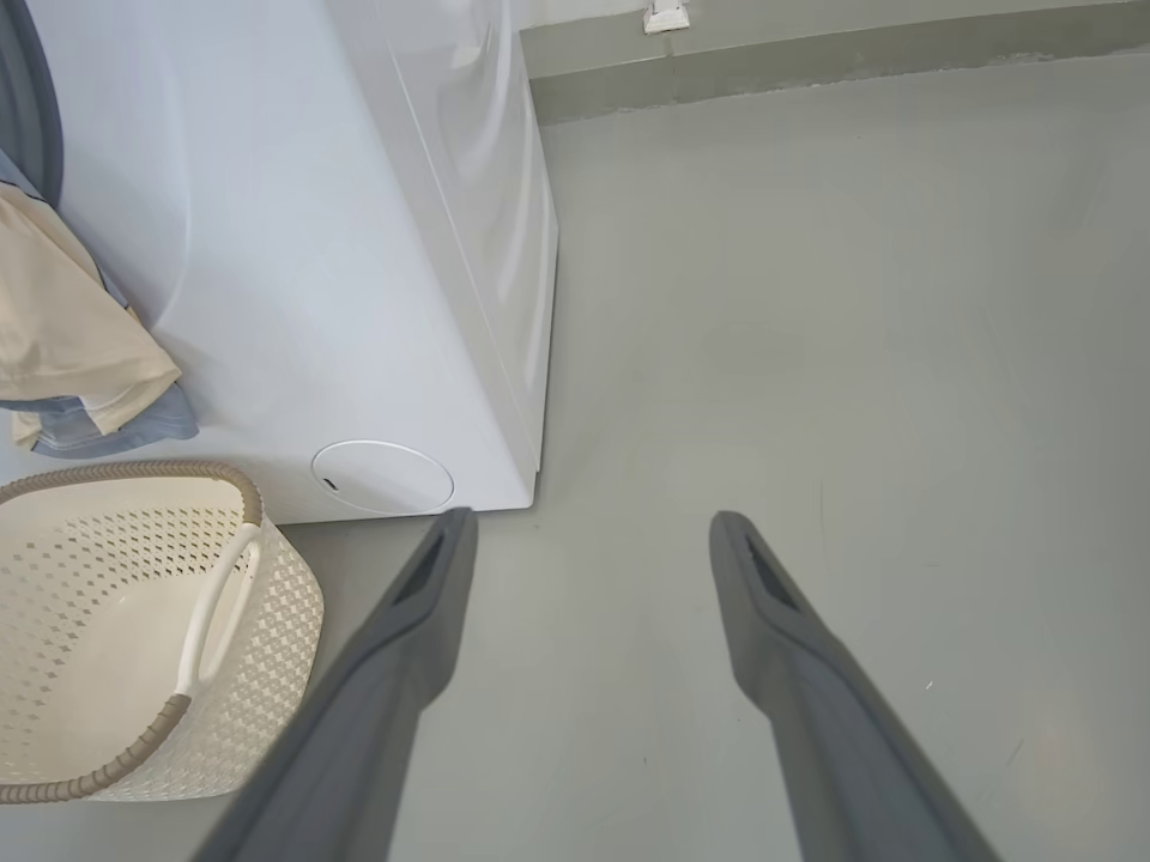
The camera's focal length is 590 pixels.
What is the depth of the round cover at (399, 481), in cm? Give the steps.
Physical size ≈ 10.5 cm
Endpoints: (310, 464), (451, 492)
Apparent size = √((451 − 310)² + (492 − 464)²) = 144 px
Depth = focal length × physical size ÷ apparent size = 590 × 10.5 ÷ 144 = 43.0 cm
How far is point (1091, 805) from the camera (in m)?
0.308
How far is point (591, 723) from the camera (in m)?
0.386
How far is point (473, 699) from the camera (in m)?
0.410
